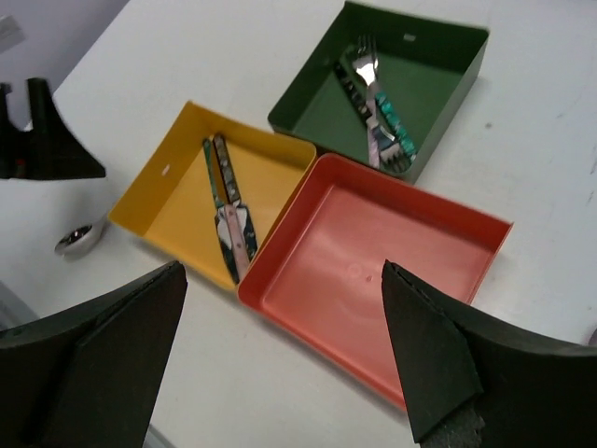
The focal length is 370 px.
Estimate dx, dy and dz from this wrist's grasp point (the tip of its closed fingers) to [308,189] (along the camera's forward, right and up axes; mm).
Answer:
(250, 17, 60)

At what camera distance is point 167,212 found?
49.7cm

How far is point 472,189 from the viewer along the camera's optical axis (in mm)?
399

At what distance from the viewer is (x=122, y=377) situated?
9.6 cm

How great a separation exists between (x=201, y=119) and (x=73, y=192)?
24.5 cm

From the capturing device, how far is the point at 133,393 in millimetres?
103

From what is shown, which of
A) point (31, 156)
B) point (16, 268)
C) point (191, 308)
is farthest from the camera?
point (16, 268)

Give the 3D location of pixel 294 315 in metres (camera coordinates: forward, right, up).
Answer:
(0.399, -0.005, -0.094)

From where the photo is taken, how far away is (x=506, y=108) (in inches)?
16.64

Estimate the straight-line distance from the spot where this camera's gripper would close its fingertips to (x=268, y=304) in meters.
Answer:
0.270

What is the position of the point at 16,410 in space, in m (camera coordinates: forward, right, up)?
(0.062, -0.048, -0.031)

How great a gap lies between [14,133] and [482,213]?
18.03 inches

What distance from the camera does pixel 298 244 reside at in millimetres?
427

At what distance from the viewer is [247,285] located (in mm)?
376

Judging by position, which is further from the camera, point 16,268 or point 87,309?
point 16,268

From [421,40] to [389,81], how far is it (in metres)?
0.059

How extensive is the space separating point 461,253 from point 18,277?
60.0 cm

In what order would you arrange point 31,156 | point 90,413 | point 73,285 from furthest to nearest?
point 73,285 → point 31,156 → point 90,413

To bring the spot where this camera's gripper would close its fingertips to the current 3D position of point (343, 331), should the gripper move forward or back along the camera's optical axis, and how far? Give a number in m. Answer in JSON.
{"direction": "forward", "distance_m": 0.229}

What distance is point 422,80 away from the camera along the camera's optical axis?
46.3 centimetres

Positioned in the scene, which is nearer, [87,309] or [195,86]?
[87,309]

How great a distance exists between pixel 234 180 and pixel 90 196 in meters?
0.240

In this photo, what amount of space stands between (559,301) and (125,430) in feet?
1.241

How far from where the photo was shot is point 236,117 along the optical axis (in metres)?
0.525

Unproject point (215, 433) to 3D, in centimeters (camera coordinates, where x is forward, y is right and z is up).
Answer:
(37.8, -8.6, -21.3)

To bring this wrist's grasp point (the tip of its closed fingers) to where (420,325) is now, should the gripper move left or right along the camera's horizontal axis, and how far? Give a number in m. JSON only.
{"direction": "right", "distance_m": 0.041}

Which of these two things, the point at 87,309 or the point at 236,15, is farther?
the point at 236,15
